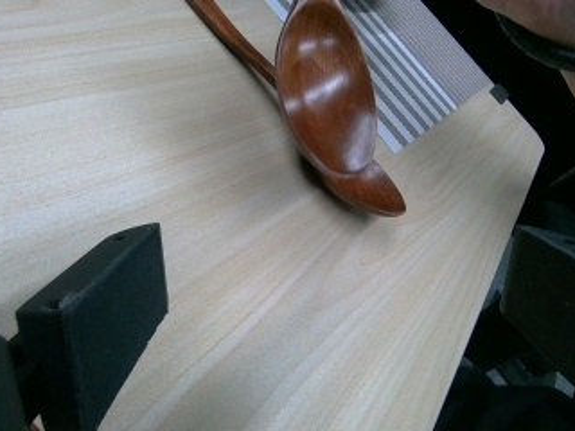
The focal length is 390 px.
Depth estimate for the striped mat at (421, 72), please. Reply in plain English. Looks like 13.9 inches.
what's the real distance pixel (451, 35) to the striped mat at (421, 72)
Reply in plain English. Somewhere around 9.1 inches.
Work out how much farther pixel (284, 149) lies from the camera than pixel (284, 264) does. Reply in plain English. Pixel (284, 149) is 1.4 inches farther back.
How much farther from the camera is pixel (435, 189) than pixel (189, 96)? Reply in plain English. Pixel (435, 189) is 3.2 inches farther back.
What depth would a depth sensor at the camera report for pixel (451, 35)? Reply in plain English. It's about 20.6 inches away.
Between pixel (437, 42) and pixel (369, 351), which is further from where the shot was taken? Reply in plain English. pixel (437, 42)
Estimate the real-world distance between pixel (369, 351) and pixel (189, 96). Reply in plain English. That's roughly 5.4 inches.
